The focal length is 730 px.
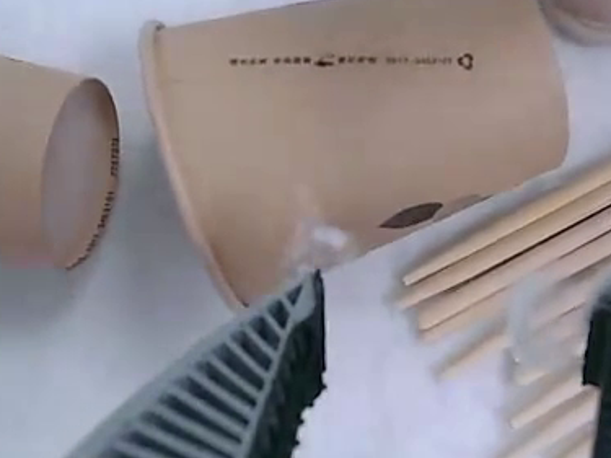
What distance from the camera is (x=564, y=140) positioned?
0.160m

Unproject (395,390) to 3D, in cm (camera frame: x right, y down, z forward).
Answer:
(2.5, 4.5, 20.8)

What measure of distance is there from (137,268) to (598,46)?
149 millimetres

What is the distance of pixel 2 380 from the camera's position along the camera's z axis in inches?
9.17

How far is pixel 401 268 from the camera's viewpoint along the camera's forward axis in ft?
0.686

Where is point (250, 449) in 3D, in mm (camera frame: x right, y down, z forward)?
(-7, 27, 93)

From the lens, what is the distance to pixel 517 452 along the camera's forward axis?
200 millimetres

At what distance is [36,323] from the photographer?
0.231 metres

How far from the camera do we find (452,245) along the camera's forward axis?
0.204m

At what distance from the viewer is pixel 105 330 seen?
0.745 ft

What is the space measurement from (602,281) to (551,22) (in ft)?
0.246

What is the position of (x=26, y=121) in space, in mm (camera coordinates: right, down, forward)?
(-65, -25, 176)

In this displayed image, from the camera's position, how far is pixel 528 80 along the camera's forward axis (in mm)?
151

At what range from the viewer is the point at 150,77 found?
0.494ft

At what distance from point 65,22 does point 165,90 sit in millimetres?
103

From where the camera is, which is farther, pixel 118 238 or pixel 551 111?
pixel 118 238

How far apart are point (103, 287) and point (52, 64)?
0.234 ft

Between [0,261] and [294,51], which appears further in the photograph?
[0,261]

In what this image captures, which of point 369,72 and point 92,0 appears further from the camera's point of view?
point 92,0

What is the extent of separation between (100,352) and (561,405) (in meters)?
0.132

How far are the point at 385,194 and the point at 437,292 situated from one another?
0.192 feet
